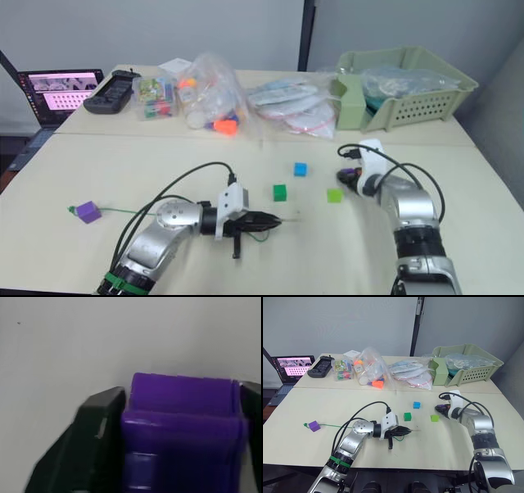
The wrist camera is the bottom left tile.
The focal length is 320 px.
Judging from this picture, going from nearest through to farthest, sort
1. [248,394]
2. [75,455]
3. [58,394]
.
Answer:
[75,455] → [248,394] → [58,394]

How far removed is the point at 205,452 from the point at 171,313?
65 mm

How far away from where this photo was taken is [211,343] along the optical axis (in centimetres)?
11.5

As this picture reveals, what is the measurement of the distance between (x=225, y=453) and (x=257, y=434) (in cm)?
1.3

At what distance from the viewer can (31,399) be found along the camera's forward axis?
4.49 inches

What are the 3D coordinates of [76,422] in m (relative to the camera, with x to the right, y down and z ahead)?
(-0.012, 0.006, 0.074)

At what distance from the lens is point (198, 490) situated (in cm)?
7.9

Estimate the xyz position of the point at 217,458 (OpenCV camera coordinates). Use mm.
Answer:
(21, 15, 76)

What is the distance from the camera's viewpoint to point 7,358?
12.2cm

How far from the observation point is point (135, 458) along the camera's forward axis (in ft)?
0.269

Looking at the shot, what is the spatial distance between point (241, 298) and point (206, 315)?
0.054ft

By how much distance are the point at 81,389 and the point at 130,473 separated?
1.63 inches

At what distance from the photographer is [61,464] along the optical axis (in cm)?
6.4

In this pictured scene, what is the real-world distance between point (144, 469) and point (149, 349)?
5.0cm

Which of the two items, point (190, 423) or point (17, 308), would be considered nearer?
point (190, 423)

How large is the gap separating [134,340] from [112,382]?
0.019 meters

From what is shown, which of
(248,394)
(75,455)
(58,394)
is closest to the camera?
(75,455)

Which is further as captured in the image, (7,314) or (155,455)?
(7,314)

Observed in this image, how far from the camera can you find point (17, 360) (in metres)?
0.121

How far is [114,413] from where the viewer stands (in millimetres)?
80

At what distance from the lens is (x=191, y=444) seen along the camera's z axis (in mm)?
76

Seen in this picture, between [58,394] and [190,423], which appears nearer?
[190,423]

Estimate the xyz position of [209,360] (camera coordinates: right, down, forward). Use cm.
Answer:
(2.8, -1.2, 11.3)
